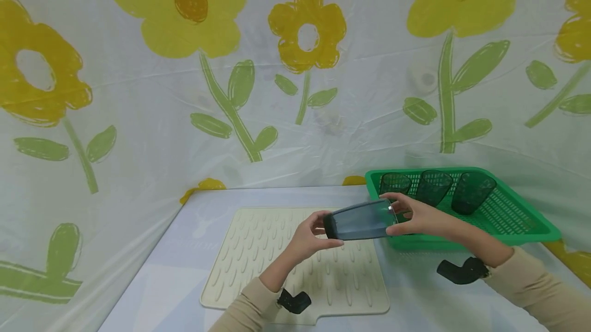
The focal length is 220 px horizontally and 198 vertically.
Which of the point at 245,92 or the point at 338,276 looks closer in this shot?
the point at 338,276

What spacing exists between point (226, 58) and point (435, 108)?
0.594 meters

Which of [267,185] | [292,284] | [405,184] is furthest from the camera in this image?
[267,185]

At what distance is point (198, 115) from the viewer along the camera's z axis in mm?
625

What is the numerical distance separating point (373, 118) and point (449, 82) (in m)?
0.214

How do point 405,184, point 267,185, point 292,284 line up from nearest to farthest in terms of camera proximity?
point 292,284 < point 405,184 < point 267,185

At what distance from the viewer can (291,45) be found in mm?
531

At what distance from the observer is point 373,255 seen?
0.533m

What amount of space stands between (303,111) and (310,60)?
0.478ft

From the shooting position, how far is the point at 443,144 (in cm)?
67.9

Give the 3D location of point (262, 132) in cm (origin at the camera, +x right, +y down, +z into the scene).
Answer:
(-10.7, -11.1, 66.8)

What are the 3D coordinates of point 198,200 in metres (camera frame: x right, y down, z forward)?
(-0.341, 0.135, 0.747)

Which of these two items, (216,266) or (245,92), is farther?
(245,92)

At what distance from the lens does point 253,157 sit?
716 millimetres

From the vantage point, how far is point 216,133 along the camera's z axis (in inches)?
26.18

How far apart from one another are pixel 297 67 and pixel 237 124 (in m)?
0.250

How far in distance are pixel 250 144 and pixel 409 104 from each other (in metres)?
0.488

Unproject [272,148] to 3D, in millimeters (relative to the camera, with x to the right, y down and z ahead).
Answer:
(-81, -60, 698)

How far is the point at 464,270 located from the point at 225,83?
2.172 ft

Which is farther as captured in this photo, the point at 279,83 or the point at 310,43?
the point at 279,83

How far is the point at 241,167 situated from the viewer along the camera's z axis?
0.739 metres

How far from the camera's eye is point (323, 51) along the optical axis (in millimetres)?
533

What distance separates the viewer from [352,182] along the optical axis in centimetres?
77.1
